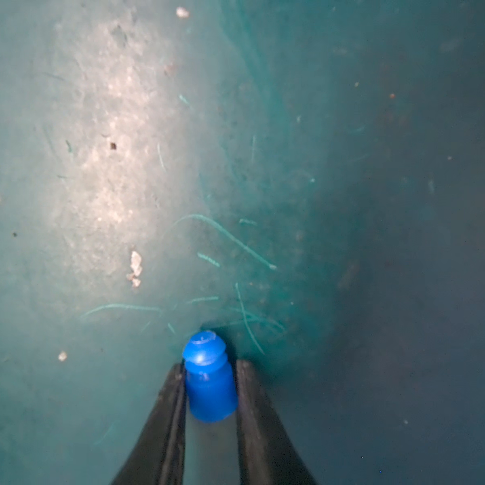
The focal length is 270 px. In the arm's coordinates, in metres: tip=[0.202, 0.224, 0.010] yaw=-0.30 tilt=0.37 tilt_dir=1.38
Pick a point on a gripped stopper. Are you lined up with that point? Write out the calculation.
Gripped stopper: at (209, 389)
Going straight down, the gripper lands at: (206, 381)
Gap right in the picture ≈ 0.002 m
Gap up in the picture ≈ 0.004 m
Picture right, in the arm's axes = (cos(yaw), sin(yaw)) = (cos(-0.30), sin(-0.30)) = (0.955, -0.296)
Picture up, in the arm's axes = (-sin(yaw), cos(yaw)) = (0.296, 0.955)
Move = gap right * picture right + gap up * picture up = 0.002 * (0.955, -0.296) + 0.004 * (0.296, 0.955) = (0.003, 0.003) m
Target = tip + move = (0.202, 0.224) + (0.003, 0.003) = (0.205, 0.227) m
Distance to move = sqrt(0.003^2 + 0.003^2) = 0.004 m
Lined up (within 0.02 m)? 0.004 < 0.02, so yes
